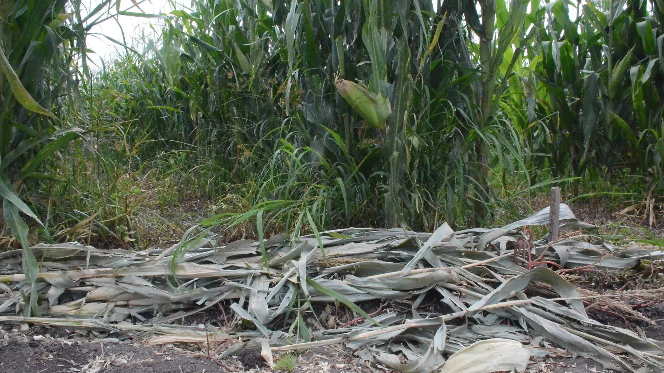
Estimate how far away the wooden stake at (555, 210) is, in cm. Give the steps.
Opposite edges: (555, 186), (553, 241)
True size ≈ 19.1 cm
Apparent size = sqrt((555 - 553)^2 + (241 - 186)^2) = 55 px
Focal length ≈ 480 px
Distance = focal length * true size / apparent size = 480 * 19.1 / 55 = 166.7 cm
